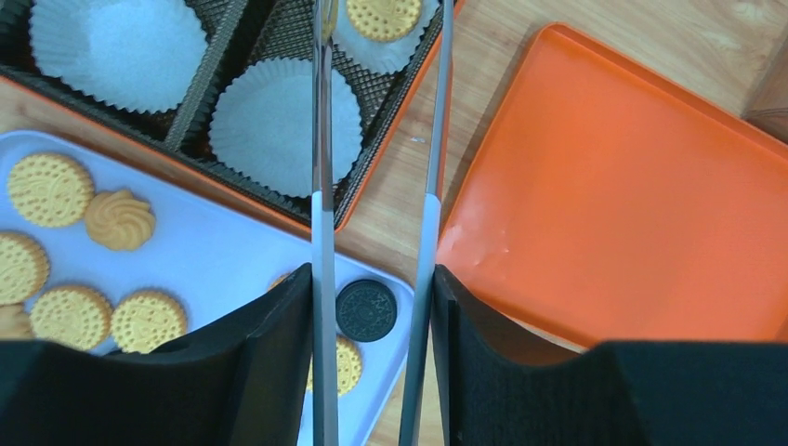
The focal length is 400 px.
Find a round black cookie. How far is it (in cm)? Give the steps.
Pixel: (365, 301)
Edge pixels: (366, 280), (366, 341)
Size in pixels = 341 - 280 = 61 px
Actual size ≈ 4.6 cm
Depth = focal length × actual size / size in pixels = 400 × 4.6 / 61 = 30.2 cm
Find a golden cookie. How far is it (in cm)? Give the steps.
Pixel: (50, 183)
Edge pixels: (50, 153), (50, 227)
Size in pixels = 227 - 153 = 74 px
Actual size ≈ 4.7 cm
Depth = focal length × actual size / size in pixels = 400 × 4.7 / 74 = 25.4 cm
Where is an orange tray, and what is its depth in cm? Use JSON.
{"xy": [614, 237], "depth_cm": 31.3}
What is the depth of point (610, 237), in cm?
31.3
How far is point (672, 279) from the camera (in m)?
0.326
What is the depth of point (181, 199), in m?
0.270
